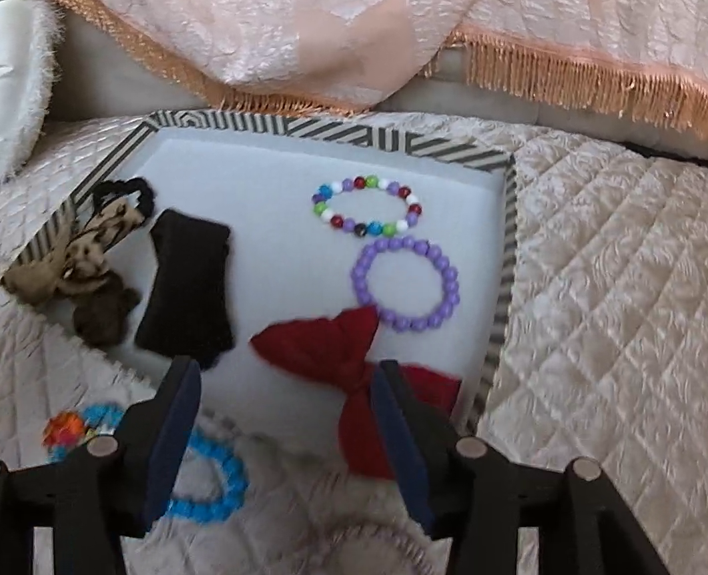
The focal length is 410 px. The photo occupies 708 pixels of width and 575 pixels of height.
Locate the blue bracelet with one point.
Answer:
[207,481]

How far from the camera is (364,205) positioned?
0.287 meters

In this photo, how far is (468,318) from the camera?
22.9 cm

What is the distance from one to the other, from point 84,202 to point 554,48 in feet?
1.377

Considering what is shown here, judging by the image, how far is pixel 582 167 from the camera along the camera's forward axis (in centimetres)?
30.5

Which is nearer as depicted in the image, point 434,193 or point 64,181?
point 434,193

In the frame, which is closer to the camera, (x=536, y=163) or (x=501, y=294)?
(x=501, y=294)

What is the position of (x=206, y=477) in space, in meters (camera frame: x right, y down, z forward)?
(-0.072, 0.100, 0.185)

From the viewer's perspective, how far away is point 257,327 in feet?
0.767

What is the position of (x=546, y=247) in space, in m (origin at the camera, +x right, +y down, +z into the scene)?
(0.135, -0.026, 0.261)

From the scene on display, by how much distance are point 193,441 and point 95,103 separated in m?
0.526

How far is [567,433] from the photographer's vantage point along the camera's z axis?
0.189 meters

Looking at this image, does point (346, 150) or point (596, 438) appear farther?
point (346, 150)

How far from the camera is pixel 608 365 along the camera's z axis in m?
0.208

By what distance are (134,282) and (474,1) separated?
1.120 feet

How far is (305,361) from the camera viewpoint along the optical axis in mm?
198

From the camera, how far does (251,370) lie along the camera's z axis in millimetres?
218

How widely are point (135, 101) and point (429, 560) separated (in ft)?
1.912
